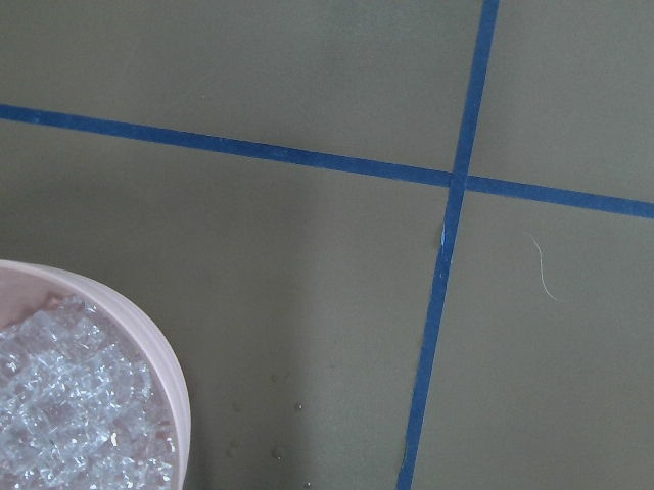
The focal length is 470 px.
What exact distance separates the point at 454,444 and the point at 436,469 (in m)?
0.022

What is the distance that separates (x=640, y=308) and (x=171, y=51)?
0.360 metres

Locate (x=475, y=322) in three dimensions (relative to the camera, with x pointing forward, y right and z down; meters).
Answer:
(0.323, 0.101, 0.054)

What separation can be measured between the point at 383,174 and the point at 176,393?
7.27 inches

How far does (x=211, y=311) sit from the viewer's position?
0.328 metres

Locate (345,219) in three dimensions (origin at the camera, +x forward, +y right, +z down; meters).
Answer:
(0.320, 0.012, -0.016)

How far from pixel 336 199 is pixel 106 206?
0.158m

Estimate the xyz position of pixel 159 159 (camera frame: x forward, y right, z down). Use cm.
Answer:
(32.1, -11.4, -5.7)

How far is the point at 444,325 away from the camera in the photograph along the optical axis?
324 millimetres

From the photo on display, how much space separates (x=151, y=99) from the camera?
318 millimetres

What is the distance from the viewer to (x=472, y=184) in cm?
31.5

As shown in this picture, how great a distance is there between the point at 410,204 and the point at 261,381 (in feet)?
0.526

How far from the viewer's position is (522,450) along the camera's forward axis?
32.9 centimetres

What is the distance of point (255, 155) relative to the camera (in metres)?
0.319

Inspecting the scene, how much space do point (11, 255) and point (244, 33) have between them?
0.223 metres

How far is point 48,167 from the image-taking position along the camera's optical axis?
32.4cm

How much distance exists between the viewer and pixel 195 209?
0.323 m

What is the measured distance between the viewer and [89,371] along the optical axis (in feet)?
0.943
